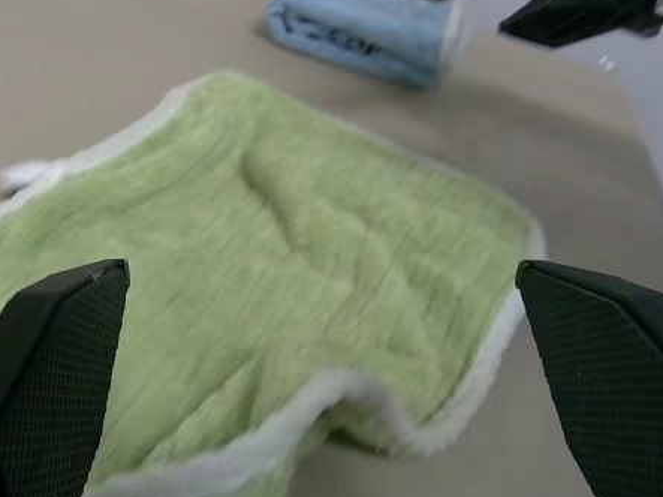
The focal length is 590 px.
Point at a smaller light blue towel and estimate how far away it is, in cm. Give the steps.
Location: (370, 27)
Edge pixels: (272, 0), (454, 50)
Span in the image = sqrt((454 - 272)**2 + (50 - 0)**2) = 189 px
Actual span ~ 13.9 cm
Depth = focal length * actual span / span in the image = 590 * 13.9 / 189 = 43.4 cm
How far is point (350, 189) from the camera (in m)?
0.269
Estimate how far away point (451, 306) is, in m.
0.222
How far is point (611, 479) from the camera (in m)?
0.077
